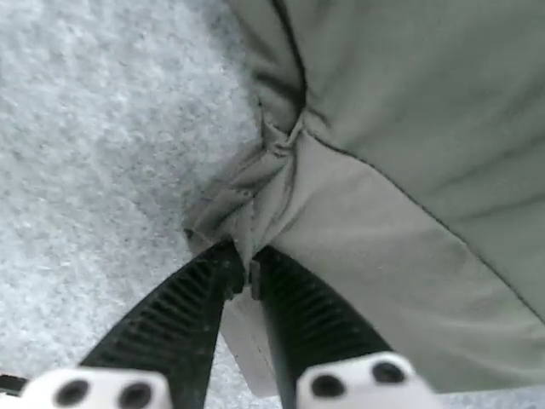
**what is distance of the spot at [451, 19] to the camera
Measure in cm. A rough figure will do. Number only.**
9

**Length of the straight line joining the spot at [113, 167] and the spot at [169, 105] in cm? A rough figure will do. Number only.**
3

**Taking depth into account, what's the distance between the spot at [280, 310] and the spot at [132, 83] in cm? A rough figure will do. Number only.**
8

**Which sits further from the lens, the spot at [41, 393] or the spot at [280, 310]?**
spot at [280, 310]

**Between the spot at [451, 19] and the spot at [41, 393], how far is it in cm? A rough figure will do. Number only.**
12

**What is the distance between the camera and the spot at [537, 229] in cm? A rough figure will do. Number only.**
12

